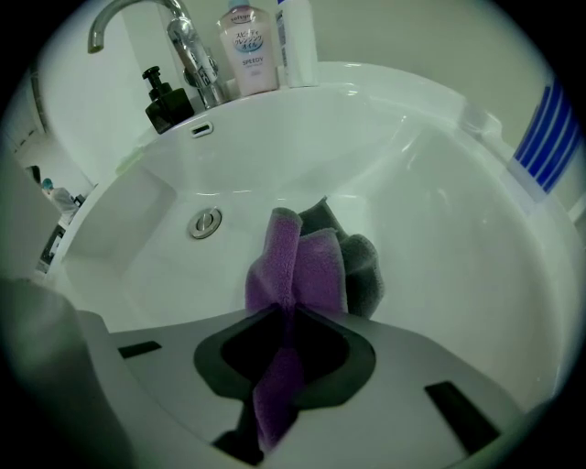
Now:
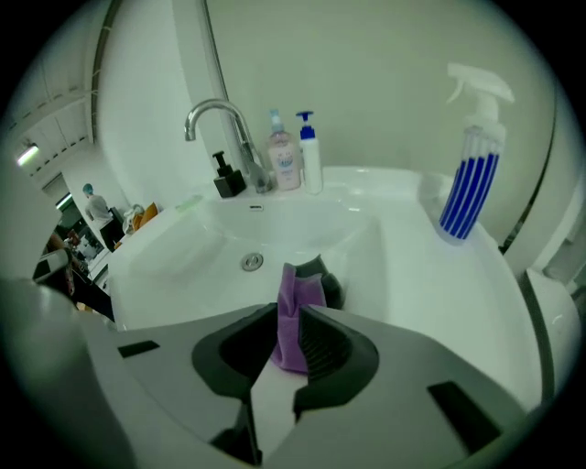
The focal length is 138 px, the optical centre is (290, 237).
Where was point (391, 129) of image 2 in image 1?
out of view
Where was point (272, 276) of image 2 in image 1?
[236, 243]
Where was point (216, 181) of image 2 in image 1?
[148, 109]
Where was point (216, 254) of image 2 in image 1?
[161, 219]
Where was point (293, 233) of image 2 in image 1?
[267, 164]
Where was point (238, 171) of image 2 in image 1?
[181, 90]
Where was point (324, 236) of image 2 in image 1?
[325, 166]
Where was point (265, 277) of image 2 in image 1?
[224, 245]
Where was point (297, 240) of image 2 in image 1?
[274, 178]
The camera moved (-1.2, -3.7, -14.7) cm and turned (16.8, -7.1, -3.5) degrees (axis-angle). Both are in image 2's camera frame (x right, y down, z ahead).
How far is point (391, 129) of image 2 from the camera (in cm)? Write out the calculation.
Same point in image 1: out of view, so can't triangulate
Estimated depth ≈ 33.2 cm
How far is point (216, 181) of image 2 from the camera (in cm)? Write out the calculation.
Same point in image 1: (148, 109)
Lens distortion: too large to triangulate
Estimated depth ≈ 38.5 cm
